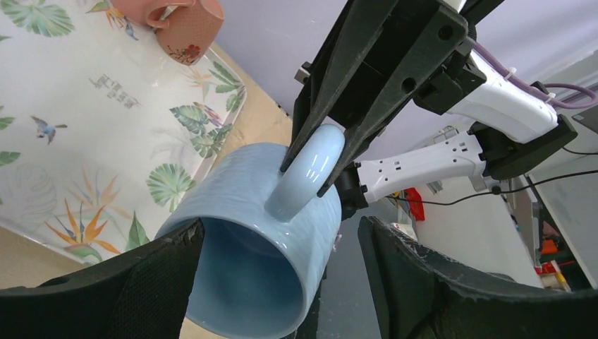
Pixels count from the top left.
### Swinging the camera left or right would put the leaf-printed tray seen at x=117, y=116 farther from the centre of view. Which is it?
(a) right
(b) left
a

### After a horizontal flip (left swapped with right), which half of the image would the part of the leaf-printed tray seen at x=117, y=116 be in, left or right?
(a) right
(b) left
a

